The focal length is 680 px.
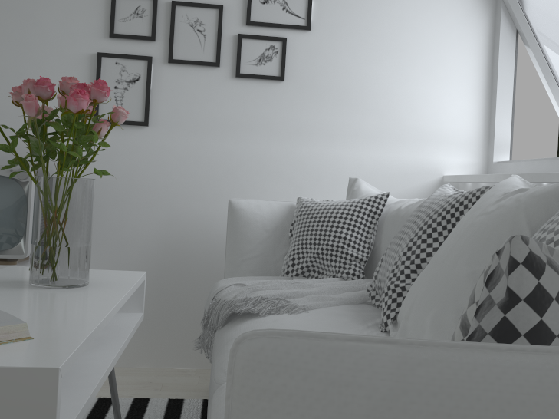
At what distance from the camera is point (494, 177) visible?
2508mm

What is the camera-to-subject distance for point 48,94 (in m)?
1.93

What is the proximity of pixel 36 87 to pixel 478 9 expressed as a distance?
2.08 meters

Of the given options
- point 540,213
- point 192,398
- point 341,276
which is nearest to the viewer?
point 540,213

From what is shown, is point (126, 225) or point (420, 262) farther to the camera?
point (126, 225)

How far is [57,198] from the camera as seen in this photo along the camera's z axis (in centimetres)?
191

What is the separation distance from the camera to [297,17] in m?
3.03

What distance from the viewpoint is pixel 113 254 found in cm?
302

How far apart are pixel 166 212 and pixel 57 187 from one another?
1.13 meters

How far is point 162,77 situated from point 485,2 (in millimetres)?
1532

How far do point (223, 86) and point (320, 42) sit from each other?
19.1 inches

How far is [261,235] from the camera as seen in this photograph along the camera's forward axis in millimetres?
2753

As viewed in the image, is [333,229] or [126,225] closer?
[333,229]

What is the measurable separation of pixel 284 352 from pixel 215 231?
2.74m

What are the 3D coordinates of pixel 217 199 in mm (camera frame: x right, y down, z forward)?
(-275, -47, 3044)

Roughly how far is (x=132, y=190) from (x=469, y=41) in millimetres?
1685

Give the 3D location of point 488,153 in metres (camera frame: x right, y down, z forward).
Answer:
(0.98, -0.26, 3.13)

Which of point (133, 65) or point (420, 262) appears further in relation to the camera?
point (133, 65)

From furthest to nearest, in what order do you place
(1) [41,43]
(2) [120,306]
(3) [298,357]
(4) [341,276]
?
(1) [41,43] → (4) [341,276] → (2) [120,306] → (3) [298,357]

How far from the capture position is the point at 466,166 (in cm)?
312

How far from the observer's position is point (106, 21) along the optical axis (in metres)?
2.98

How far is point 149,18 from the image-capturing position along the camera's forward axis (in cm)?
298

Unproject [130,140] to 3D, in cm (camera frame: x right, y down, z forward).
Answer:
(-65, -30, 301)
